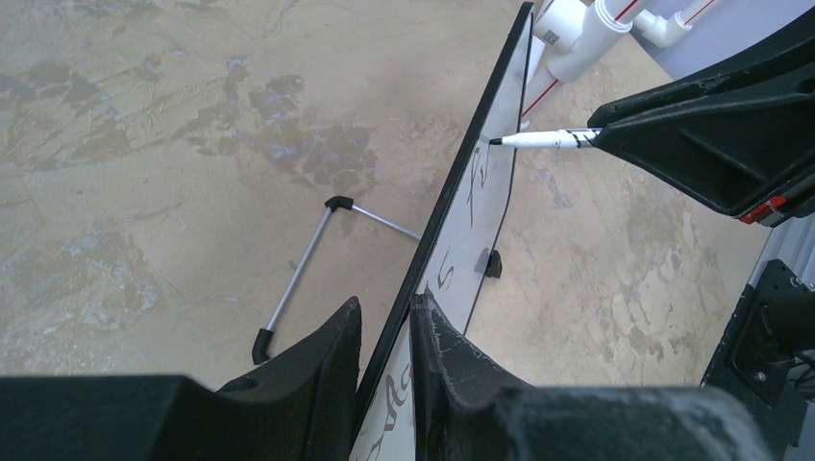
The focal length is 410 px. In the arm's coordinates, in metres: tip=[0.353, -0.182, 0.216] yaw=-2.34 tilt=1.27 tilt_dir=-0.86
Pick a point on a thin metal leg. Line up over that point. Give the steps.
Thin metal leg: at (394, 226)
Going straight down, the gripper lands at: (391, 301)
Error right in the image ≈ 0.052 m
Error up in the image ≈ 0.124 m
Image right, in the arm's axes = (cos(yaw), sin(yaw)) = (cos(-2.34), sin(-2.34)) = (-0.696, -0.718)
Image up, in the arm's axes = (-sin(yaw), cos(yaw)) = (0.718, -0.696)
Move = error right × image right + error up × image up = 0.052 × (-0.696, -0.718) + 0.124 × (0.718, -0.696) = (0.053, -0.124) m
Target = tip + move = (0.353, -0.182) + (0.053, -0.124) = (0.406, -0.306) m
Length of the move = √(0.053² + (-0.124)²) = 0.135 m
Lined up already (within 0.02 m)? 0.135 ≥ 0.02, so no
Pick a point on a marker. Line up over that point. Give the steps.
Marker: at (561, 138)
Going straight down, the gripper lands at: (391, 301)
Error right in the image ≈ 0.086 m
Error up in the image ≈ 0.091 m
Image right, in the arm's axes = (cos(yaw), sin(yaw)) = (cos(-2.34), sin(-2.34)) = (-0.696, -0.718)
Image up, in the arm's axes = (-sin(yaw), cos(yaw)) = (0.718, -0.696)
Move = error right × image right + error up × image up = 0.086 × (-0.696, -0.718) + 0.091 × (0.718, -0.696) = (0.005, -0.125) m
Target = tip + move = (0.353, -0.182) + (0.005, -0.125) = (0.358, -0.307) m
Length of the move = √(0.005² + (-0.125)²) = 0.125 m
Lined up already (within 0.02 m)? 0.125 ≥ 0.02, so no
